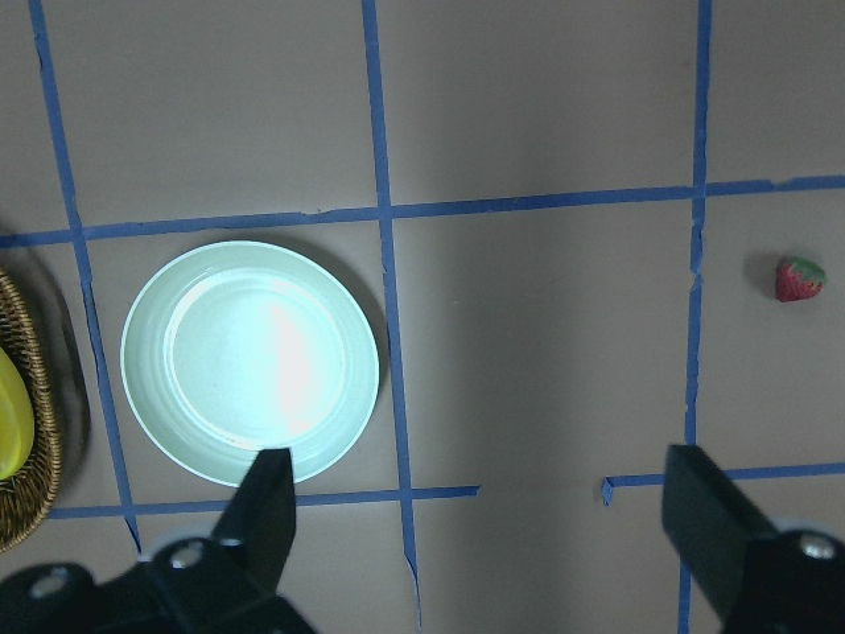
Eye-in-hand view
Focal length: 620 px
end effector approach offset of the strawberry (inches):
12.2
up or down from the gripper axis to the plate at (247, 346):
down
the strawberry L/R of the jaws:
right
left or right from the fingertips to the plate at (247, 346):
left
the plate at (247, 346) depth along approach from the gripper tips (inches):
12.6
